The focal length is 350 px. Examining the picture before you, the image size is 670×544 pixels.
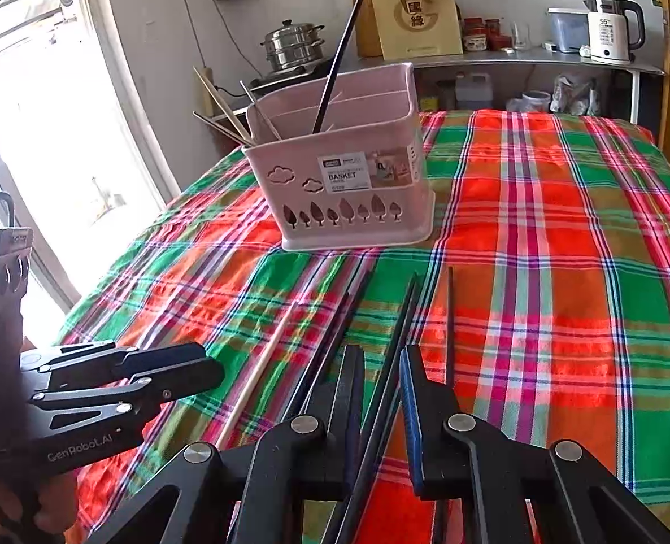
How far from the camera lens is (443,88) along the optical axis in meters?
1.301

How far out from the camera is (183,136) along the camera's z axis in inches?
53.26

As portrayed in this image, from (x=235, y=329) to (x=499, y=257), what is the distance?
218 millimetres

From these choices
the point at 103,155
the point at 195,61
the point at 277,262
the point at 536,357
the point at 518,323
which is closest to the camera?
the point at 536,357

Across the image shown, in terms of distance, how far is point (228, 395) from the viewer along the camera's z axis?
0.745ft

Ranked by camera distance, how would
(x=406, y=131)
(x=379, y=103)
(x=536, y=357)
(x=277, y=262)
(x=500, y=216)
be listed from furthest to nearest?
(x=277, y=262)
(x=500, y=216)
(x=379, y=103)
(x=406, y=131)
(x=536, y=357)

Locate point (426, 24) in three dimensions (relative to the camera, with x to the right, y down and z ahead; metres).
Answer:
(0.311, -0.928, 1.023)

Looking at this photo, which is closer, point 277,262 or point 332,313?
point 332,313

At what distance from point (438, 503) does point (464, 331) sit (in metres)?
0.110

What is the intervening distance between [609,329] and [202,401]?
0.926 ft

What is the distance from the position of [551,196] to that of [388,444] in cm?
27.3

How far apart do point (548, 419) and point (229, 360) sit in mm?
220

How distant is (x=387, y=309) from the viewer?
0.245 metres

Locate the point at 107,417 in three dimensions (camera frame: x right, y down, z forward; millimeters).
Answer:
(-99, 60, 114)

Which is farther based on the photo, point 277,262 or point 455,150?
point 455,150

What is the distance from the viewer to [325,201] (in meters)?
0.294

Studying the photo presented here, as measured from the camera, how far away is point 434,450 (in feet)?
0.225

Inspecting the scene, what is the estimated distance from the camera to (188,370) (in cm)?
17.3

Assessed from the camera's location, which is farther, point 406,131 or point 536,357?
point 406,131

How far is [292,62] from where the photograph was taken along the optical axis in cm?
126.6

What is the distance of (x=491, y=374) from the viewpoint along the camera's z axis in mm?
181

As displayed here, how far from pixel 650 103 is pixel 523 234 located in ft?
3.804

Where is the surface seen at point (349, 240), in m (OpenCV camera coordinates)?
(0.013, -0.028, 0.312)
